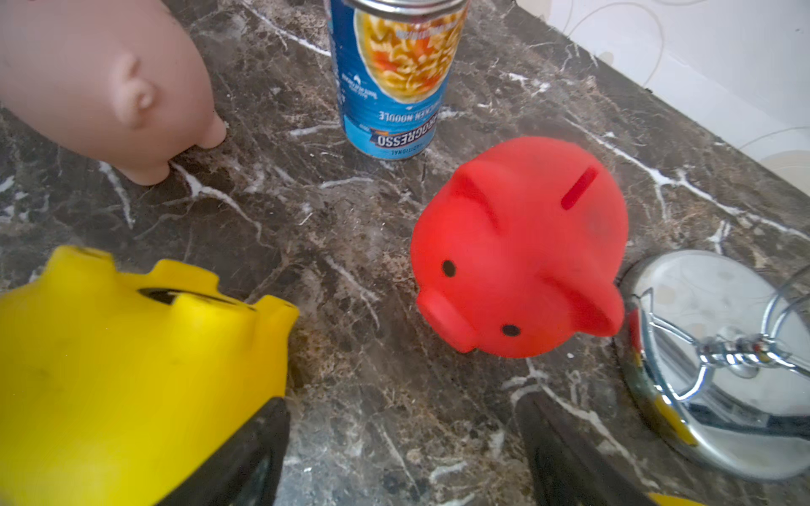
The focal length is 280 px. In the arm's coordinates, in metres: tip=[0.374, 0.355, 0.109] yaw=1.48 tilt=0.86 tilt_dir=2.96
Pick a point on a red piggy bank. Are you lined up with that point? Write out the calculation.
Red piggy bank: at (517, 249)
Where the gripper would land if lowered vertically: (388, 396)
Gap right in the picture ≈ 0.044 m
Gap up in the picture ≈ 0.054 m
Picture right, in the arm's axes = (cos(yaw), sin(yaw)) = (cos(1.48), sin(1.48)) = (0.091, 0.996)
Picture up, in the arm's axes = (-sin(yaw), cos(yaw)) = (-0.996, 0.091)
Move = gap right · picture right + gap up · picture up = 0.044 · (0.091, 0.996) + 0.054 · (-0.996, 0.091) = (-0.050, 0.049) m
New position = tip + move = (0.374, 0.355) + (-0.050, 0.049) = (0.324, 0.404) m
Length of the move = √((-0.050)² + 0.049²) = 0.070 m
Lined up (within 0.02 m)? 0.070 ≥ 0.02, so no
